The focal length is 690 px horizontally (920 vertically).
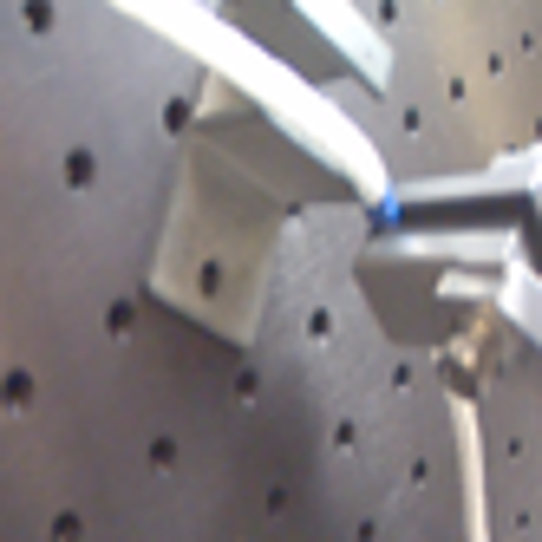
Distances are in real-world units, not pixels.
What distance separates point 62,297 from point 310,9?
6.5 centimetres

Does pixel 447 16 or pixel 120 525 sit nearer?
pixel 120 525

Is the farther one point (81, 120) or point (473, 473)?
point (473, 473)

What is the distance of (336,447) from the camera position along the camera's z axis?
0.589 ft

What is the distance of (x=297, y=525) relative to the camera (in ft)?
0.561

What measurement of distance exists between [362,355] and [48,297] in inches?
3.48

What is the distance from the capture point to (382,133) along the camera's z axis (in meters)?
0.188

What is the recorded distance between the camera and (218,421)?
155 millimetres

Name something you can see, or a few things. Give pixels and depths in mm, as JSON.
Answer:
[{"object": "fixture", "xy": [238, 179], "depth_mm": 153}]

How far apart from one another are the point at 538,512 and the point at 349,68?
0.175 m

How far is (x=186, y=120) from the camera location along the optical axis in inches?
5.91

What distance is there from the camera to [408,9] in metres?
0.195

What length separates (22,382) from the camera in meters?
0.130

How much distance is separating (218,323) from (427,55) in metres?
0.096

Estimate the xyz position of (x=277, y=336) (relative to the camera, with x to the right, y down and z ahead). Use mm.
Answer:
(2, 12, 166)

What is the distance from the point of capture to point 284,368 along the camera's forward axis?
0.547 feet

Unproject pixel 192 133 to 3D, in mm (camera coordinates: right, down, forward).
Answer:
(-17, -22, 146)
